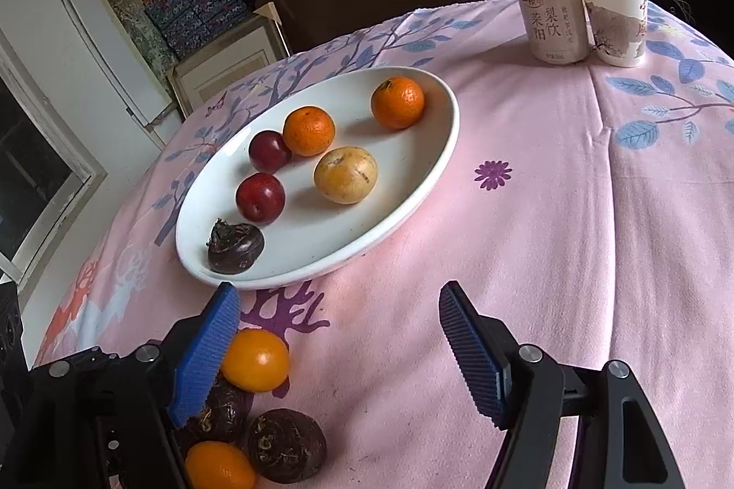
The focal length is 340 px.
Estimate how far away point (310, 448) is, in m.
0.120
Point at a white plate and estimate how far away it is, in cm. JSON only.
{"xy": [316, 235], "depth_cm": 23.0}
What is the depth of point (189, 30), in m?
1.311
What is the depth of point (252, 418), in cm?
15.8
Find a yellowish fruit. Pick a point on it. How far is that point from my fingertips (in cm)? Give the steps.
Where the fingertips would meet: pixel (343, 292), depth: about 12.9 cm
Yellowish fruit: pixel (346, 174), depth: about 21.3 cm
Ahead = object depth - fingertip depth = 21.3 - 12.9 = 8.4 cm
Right of the fingertips: about 0.2 cm
Down from the fingertips: about -5.3 cm
Straight-line distance = sqrt(ahead^2 + right^2 + down^2) = sqrt(8.4^2 + 0.2^2 + (-5.3)^2) = 9.9 cm
